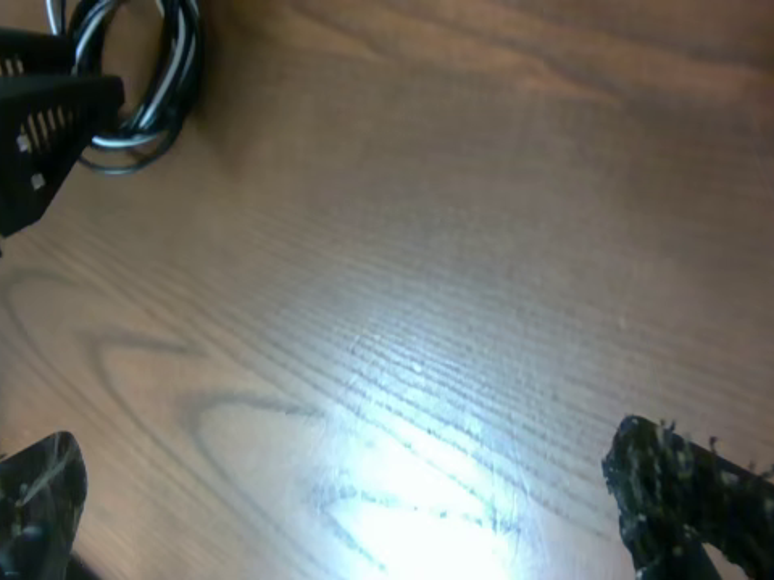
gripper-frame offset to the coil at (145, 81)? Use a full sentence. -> Shift 11.7 centimeters to the left, 5.3 centimeters up and 27.2 centimeters forward.
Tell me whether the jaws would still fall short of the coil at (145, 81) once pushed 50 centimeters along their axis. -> no
